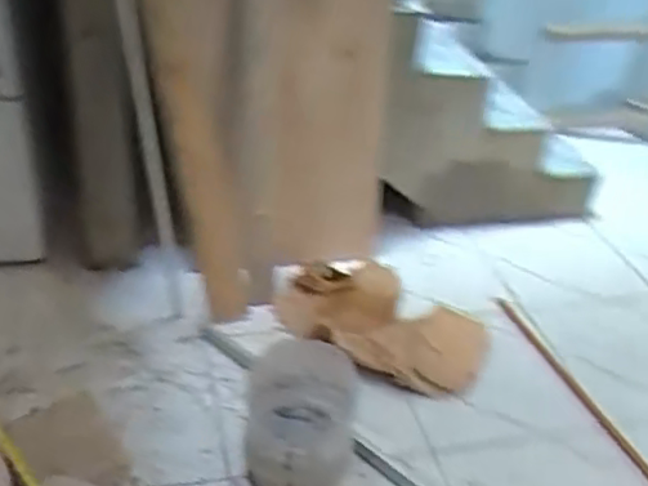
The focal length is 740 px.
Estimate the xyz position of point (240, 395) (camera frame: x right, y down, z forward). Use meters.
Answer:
(-0.223, 0.404, 1.961)

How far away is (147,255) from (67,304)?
280 millimetres

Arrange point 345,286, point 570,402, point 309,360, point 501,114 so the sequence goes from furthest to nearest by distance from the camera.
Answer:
point 501,114
point 345,286
point 570,402
point 309,360

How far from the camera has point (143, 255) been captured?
2.203m

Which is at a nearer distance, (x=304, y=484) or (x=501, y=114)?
(x=304, y=484)

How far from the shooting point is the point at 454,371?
2096 mm

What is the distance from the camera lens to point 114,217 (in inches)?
86.76

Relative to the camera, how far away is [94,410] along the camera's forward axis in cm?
154.4

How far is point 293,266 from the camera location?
86.13 inches

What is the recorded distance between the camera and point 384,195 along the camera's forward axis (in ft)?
8.419

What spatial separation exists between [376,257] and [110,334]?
1.015m

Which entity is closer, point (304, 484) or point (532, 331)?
point (304, 484)

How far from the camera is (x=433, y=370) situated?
211.8 cm

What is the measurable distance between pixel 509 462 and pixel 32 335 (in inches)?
51.38

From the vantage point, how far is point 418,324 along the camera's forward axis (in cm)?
217.8

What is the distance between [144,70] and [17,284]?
0.711 m

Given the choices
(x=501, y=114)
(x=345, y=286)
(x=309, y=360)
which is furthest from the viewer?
(x=501, y=114)

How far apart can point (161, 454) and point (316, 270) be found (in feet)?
2.196

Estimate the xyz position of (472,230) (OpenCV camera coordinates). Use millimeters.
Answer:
(559, -47, 2823)

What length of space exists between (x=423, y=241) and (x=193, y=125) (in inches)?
40.46

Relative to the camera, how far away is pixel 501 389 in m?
2.040

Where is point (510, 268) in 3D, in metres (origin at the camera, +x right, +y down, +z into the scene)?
(0.602, 0.084, 2.408)

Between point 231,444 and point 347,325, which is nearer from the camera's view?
point 231,444
